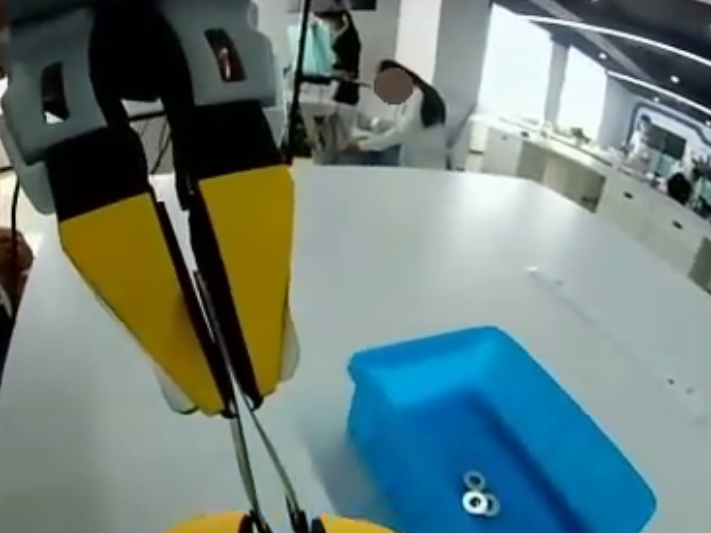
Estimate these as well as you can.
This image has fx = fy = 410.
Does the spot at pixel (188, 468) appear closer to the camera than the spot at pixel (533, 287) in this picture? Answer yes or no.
yes
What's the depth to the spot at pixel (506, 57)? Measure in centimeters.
about 424.8 centimeters
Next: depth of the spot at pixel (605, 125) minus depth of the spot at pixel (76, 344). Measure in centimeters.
about 486.3 centimeters
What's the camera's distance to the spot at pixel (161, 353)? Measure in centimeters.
about 6.7 centimeters
